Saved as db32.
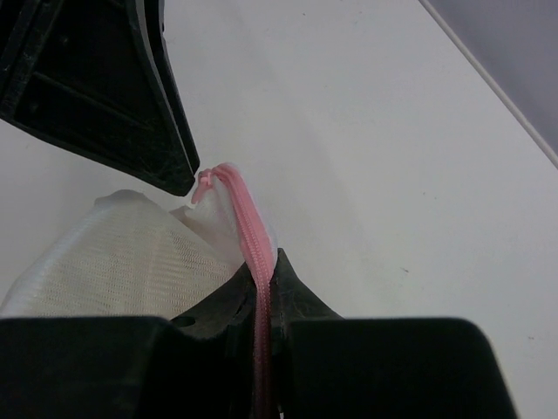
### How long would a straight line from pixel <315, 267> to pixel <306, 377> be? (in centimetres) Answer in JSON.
{"value_cm": 31.8}

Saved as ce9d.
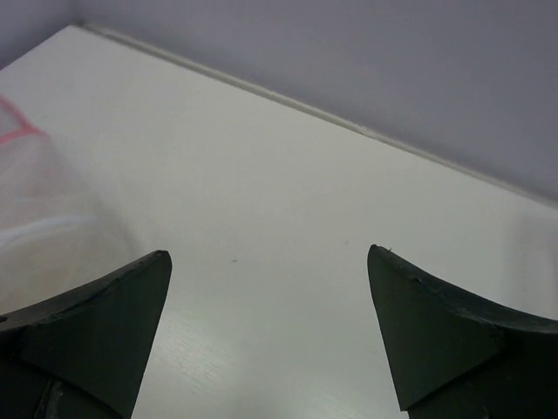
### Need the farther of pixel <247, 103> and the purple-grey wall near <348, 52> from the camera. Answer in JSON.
{"value": "pixel <247, 103>"}

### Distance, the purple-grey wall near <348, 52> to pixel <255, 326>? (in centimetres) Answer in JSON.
{"value_cm": 38.2}

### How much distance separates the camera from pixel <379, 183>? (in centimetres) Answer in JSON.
{"value_cm": 50.2}

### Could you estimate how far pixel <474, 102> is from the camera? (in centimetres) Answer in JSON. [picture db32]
{"value_cm": 47.9}

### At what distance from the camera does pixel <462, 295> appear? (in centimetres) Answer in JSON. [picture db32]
{"value_cm": 35.5}

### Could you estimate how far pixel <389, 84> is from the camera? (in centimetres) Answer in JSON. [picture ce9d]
{"value_cm": 48.8}

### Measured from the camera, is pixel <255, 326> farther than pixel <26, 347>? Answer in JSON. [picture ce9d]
{"value": true}

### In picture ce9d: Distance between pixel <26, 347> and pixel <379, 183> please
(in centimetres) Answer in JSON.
{"value_cm": 48.1}

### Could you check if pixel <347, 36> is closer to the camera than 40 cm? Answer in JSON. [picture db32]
{"value": false}

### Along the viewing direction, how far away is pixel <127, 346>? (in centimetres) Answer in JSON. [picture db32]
{"value_cm": 3.2}

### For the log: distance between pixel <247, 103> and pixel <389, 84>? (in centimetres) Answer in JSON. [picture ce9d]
{"value_cm": 22.6}

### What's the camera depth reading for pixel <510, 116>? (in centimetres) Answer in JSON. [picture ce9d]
{"value_cm": 44.0}

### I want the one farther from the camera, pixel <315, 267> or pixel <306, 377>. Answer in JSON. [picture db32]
{"value": "pixel <315, 267>"}

